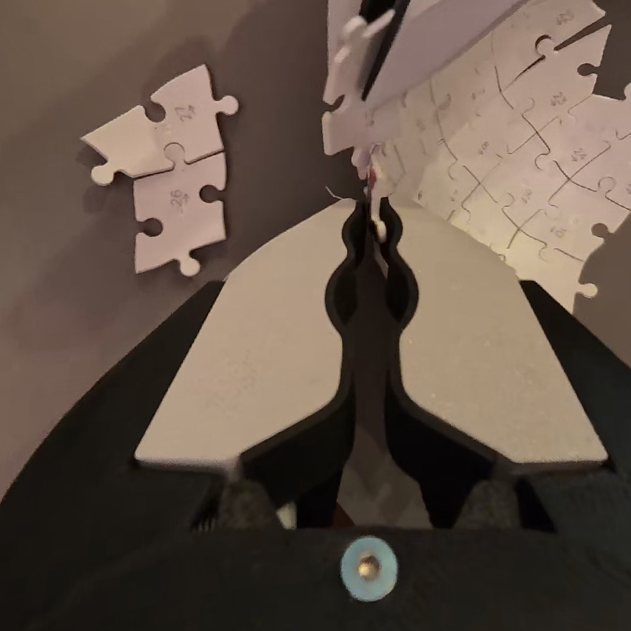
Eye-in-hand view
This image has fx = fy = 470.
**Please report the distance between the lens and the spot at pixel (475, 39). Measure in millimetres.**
89 millimeters

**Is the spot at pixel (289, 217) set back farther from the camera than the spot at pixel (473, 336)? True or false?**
true

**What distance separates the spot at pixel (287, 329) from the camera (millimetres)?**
86 millimeters

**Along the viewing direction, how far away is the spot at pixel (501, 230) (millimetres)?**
167 millimeters

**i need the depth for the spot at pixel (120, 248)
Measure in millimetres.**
145 millimeters

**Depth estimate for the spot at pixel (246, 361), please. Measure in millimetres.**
81 millimeters

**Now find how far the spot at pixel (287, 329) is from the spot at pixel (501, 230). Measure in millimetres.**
116 millimeters

